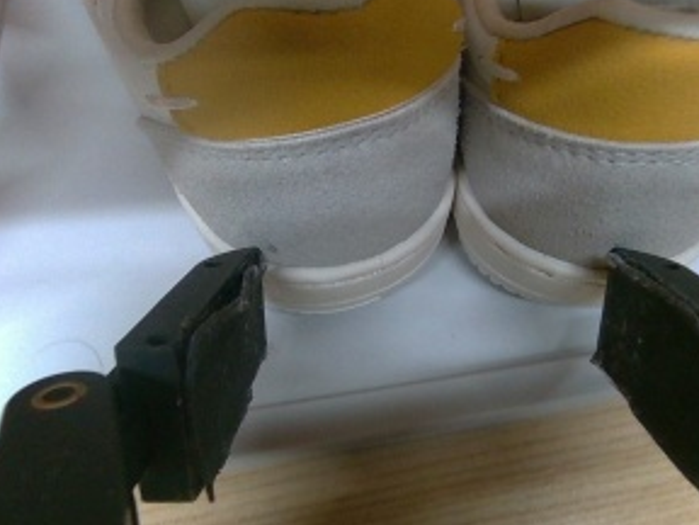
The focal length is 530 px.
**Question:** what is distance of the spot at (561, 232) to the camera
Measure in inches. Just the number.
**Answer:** 3.3

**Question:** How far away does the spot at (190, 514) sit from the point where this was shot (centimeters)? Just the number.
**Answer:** 11.6

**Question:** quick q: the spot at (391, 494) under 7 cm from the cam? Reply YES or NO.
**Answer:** NO

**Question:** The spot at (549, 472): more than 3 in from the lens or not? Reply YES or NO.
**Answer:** YES

